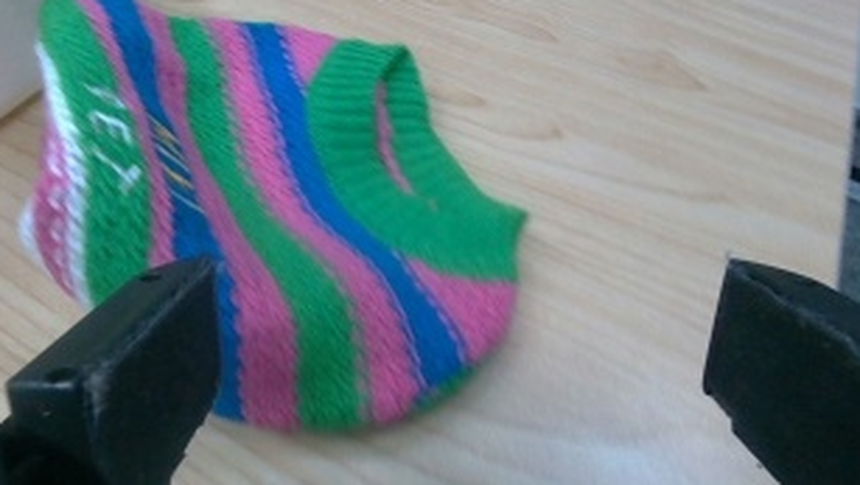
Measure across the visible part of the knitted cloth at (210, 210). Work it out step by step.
True size ~ 12.5 cm
Opposite edges: (41, 175), (513, 274)
Size in the image = sqrt((513 - 41)**2 + (274 - 175)**2) = 482 px
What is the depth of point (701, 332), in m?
0.194
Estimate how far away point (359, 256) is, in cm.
17.6
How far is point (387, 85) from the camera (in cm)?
21.8
